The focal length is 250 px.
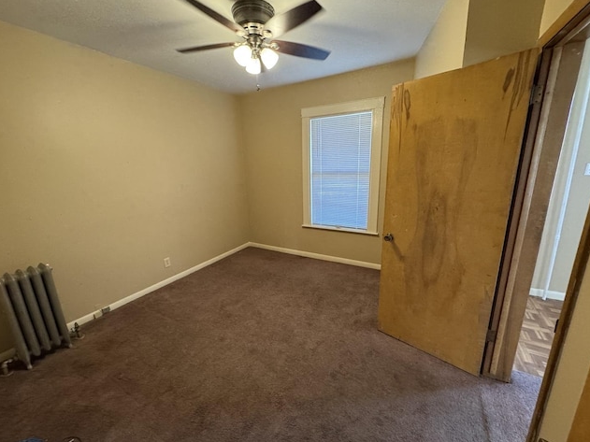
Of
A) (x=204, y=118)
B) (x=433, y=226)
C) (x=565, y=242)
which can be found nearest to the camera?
(x=433, y=226)

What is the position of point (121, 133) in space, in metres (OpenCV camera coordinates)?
(-1.77, -0.90, 2.53)

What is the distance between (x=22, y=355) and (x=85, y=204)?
125cm

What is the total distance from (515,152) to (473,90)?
1.41 feet

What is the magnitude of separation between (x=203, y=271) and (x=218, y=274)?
0.26 m

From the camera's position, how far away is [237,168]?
159 inches

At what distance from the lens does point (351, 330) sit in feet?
7.18

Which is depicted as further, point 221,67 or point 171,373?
point 221,67

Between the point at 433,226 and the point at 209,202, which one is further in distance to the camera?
the point at 209,202

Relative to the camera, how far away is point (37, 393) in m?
1.63

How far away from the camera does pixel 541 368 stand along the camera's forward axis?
69.2 inches

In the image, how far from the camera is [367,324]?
225 cm

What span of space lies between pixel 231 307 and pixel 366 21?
280 centimetres

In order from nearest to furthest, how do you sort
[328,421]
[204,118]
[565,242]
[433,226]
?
[328,421], [433,226], [565,242], [204,118]

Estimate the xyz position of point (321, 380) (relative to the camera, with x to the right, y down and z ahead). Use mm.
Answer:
(177, 1090, 1693)

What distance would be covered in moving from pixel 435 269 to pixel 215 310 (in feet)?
6.72

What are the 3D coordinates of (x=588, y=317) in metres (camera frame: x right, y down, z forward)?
(0.80, 0.26, 0.68)

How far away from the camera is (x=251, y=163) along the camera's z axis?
4.07 m

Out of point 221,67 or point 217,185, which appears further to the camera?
point 217,185

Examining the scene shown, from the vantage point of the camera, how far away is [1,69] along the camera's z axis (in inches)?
70.7

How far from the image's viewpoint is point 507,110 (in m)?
1.36

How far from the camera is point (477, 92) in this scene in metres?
1.43

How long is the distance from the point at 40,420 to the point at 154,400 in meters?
0.62
